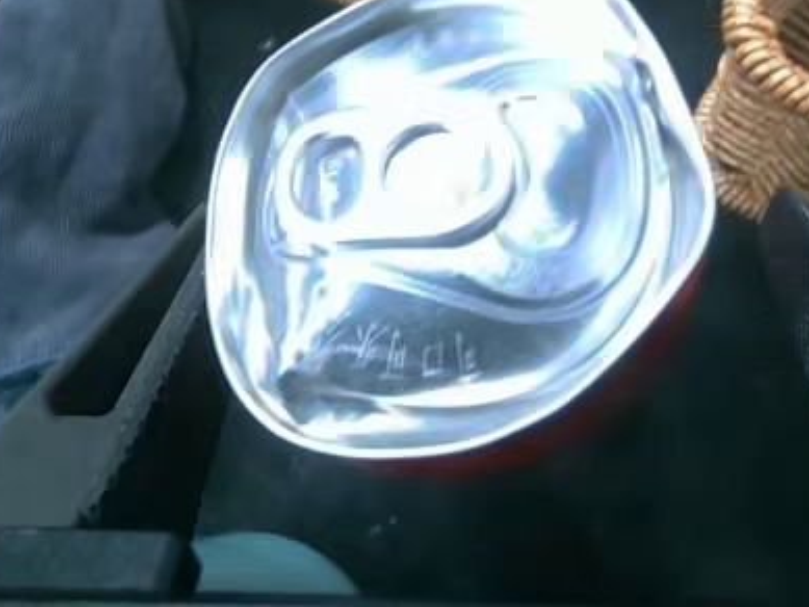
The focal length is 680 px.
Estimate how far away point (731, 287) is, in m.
0.20
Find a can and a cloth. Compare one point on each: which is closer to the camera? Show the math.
Can: at (462, 200), depth ≈ 8.4 cm
Cloth: at (50, 229), depth ≈ 20.4 cm
Depths: 8.4 < 20.4
Answer: can
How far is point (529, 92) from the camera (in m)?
0.09
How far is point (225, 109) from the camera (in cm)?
25.3
